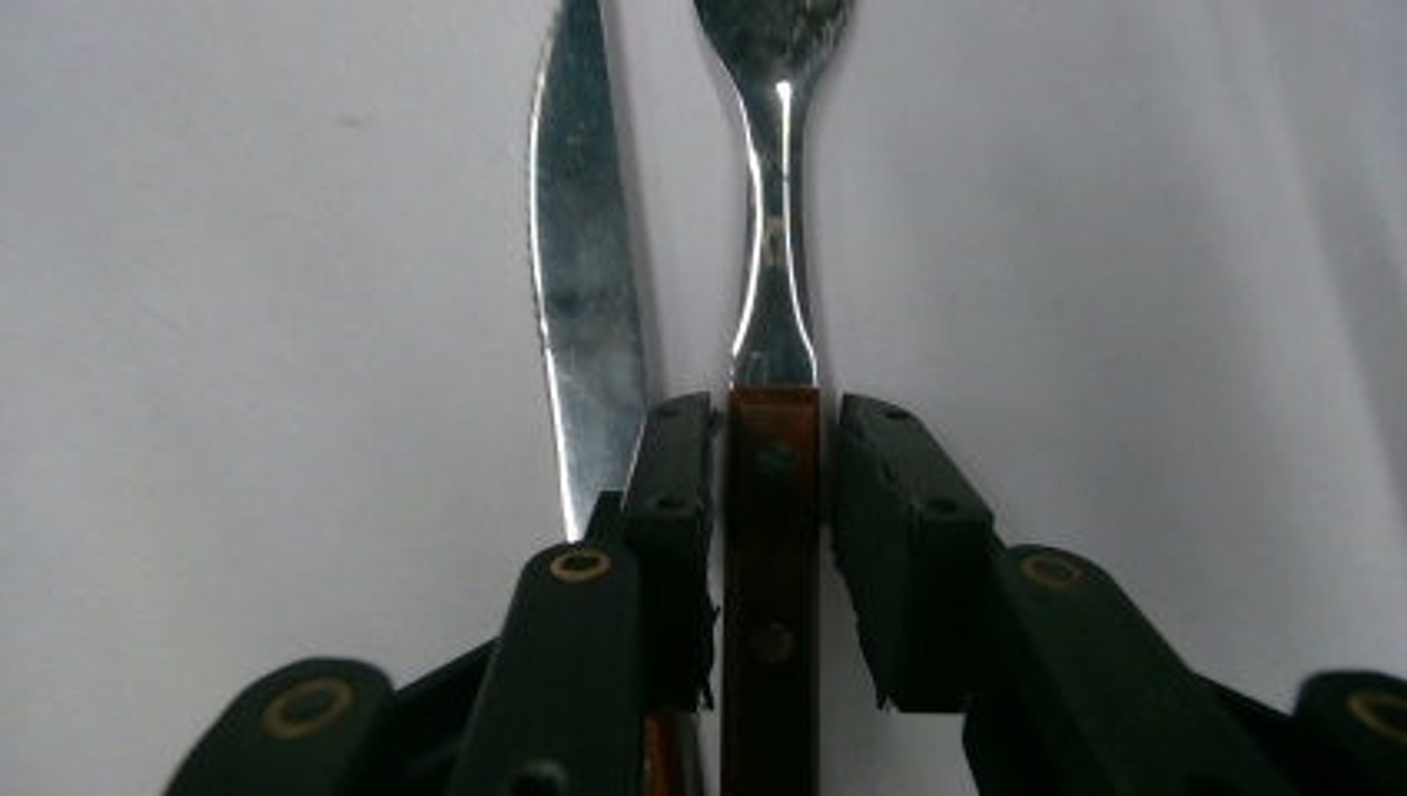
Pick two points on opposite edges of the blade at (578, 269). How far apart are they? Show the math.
Real size ≈ 1.3 cm
Edges: (537, 274), (629, 263)
Size in pixels = √((629 − 537)² + (274 − 263)²) = 93 px
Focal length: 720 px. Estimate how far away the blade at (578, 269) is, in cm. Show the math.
Distance from the camera = focal length × real size ÷ size in pixels = 720 × 1.3 ÷ 93 = 10.1 cm
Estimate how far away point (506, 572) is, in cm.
10.8
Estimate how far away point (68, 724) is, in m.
0.112
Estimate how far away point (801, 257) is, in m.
0.101
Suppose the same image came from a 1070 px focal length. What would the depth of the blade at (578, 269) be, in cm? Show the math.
Distance from the camera = focal length × real size ÷ size in pixels = 1070 × 1.3 ÷ 93 = 15.0 cm
